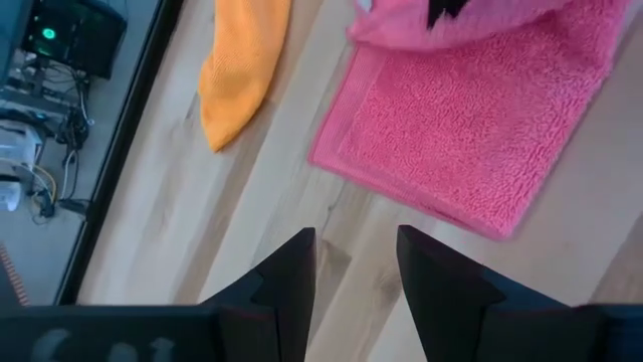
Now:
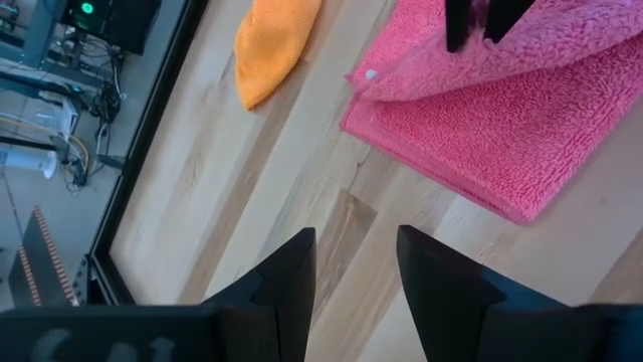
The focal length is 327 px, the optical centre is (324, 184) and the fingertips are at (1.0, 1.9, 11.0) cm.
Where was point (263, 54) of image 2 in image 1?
[227, 96]
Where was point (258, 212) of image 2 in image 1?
[231, 258]
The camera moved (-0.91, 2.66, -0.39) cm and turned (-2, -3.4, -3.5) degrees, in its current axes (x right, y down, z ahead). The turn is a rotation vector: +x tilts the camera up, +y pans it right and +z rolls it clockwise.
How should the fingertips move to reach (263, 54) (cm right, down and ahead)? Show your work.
Match in image 1: (227, 96)
Lens distortion: small
Corrected for the turn = (227, 96) rotated by (2, 3.4, 3.5) degrees = (253, 80)
Parallax in y = 80 - 54 = 26 px
Pixels from centre = 80 - 184 = -104 px
Depth = (focal length × move down - pixels from centre × move ahead) / parallax = (327 × 2.66 - (-104) × (-0.39)) / 26 = (869.82 - 40.56) / 26 = 829.26 / 26 = 31.9 cm
Right of the camera = (x - centre x) × depth / focal length = (263 - 324) × 31.9 / 327 = -6.0 cm
Down from the camera = (y - centre y) × depth / focal length = (54 - 184) × 31.9 / 327 = -12.7 cm
Offset = (right, down, depth) - fingertips = (-6.0, -12.7, 31.9) - (1.0, 1.9, 11.0) = (-7.0, -14.6, 20.9) cm
If I closed now, would that point be between the fingertips? no
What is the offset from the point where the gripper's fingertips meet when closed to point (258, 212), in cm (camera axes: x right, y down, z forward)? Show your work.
Match in image 1: (231, 258)
Lens distortion: small
Corrected for the turn = (231, 258) rotated by (2, 3.4, 3.5) degrees = (248, 240)
Parallax in y = 240 - 212 = 28 px
Pixels from centre = 240 - 184 = 56 px
Depth = (focal length × move down - pixels from centre × move ahead) / parallax = (327 × 2.66 - 56 × (-0.39)) / 28 = (869.82 - (-21.84)) / 28 = 891.66 / 28 = 31.8 cm
Right of the camera = (x - centre x) × depth / focal length = (258 - 324) × 31.8 / 327 = -6.4 cm
Down from the camera = (y - centre y) × depth / focal length = (212 - 184) × 31.8 / 327 = 2.7 cm
Offset = (right, down, depth) - fingertips = (-6.4, 2.7, 31.8) - (1.0, 1.9, 11.0) = (-7.4, 0.8, 20.8) cm
If I closed now, would that point be between the fingertips? no
